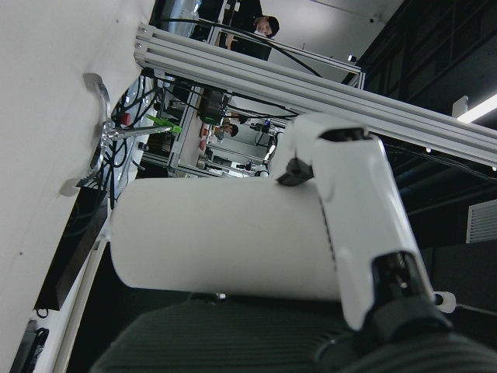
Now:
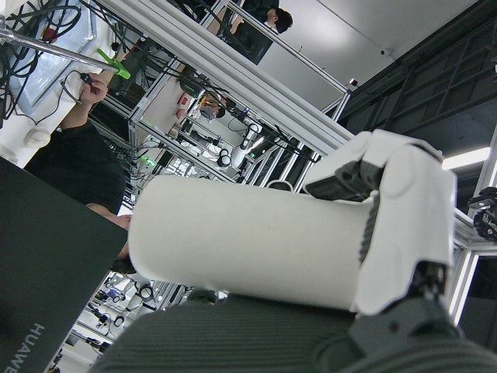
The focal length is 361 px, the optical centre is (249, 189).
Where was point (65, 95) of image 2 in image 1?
[132, 167]
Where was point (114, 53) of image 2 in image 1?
[156, 112]
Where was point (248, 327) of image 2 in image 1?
on the gripper
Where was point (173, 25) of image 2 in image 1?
[255, 74]
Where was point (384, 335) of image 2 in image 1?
on the gripper
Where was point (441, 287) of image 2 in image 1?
on the gripper
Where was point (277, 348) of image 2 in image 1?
on the gripper
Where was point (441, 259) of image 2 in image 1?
on the gripper
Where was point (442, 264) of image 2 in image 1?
on the gripper
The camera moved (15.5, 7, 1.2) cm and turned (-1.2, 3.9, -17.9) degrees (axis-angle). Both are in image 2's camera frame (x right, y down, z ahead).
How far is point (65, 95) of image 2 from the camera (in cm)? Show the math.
In image 1: (132, 167)
Lens distortion: small
With the camera's turn undone = (132, 167) rotated by (1.2, -3.9, 17.9) degrees = (118, 119)
Shift in x = 118 − 65 = 53 px
Pixels from centre = 118 − 249 = -131 px
Depth = (focal length × move right − pixels from centre × move ahead) ÷ shift = (361 × 15.5 − (-131) × 1.2) ÷ 53 = (5595.5 − (-157.2)) ÷ 53 = 5752.7 ÷ 53 = 108.5 cm
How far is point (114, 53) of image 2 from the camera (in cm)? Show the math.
In image 1: (156, 112)
Lens distortion: small
With the camera's turn undone = (156, 112) rotated by (1.2, -3.9, 17.9) degrees = (159, 73)
Shift in x = 159 − 114 = 45 px
Pixels from centre = 159 − 249 = -90 px
Depth = (focal length × move right − pixels from centre × move ahead) ÷ shift = (361 × 15.5 − (-90) × 1.2) ÷ 45 = (5595.5 − (-108)) ÷ 45 = 5703.5 ÷ 45 = 126.7 cm
